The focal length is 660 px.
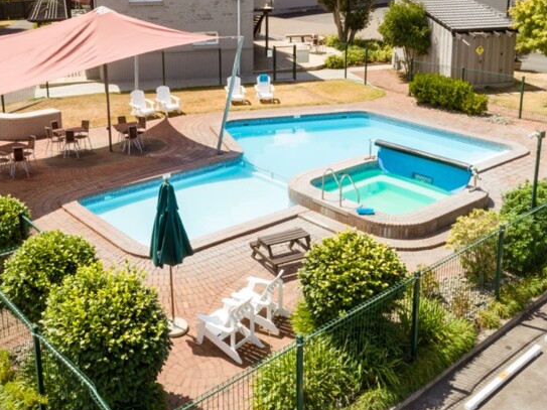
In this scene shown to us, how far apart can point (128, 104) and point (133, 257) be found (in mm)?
13313

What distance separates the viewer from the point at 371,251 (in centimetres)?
972

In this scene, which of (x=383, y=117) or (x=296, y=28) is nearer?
(x=383, y=117)

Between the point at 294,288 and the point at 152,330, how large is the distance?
436cm

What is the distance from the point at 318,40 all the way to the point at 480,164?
23.1 metres

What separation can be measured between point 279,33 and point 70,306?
1538 inches

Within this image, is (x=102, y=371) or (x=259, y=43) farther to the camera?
(x=259, y=43)

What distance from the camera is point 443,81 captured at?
24815 mm

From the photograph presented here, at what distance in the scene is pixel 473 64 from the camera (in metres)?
27.7

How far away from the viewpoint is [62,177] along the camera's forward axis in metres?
17.2

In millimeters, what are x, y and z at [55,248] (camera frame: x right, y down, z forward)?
(-3230, 643, 9752)

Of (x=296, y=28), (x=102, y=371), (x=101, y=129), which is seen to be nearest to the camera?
(x=102, y=371)

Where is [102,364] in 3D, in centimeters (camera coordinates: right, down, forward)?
(-198, 184, 766)

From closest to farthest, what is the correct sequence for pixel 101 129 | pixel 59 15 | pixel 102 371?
pixel 102 371 → pixel 101 129 → pixel 59 15

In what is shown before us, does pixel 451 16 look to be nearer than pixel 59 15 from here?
Yes

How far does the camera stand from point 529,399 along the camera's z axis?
9354 mm

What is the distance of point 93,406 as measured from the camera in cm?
765

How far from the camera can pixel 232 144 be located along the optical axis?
20477 mm

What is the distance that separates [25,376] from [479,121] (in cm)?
1845

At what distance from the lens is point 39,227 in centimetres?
1424

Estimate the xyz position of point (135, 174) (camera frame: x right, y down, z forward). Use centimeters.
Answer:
(-368, -81, 1754)

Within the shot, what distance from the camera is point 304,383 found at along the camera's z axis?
8.49m

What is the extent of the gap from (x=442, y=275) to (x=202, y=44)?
20693mm
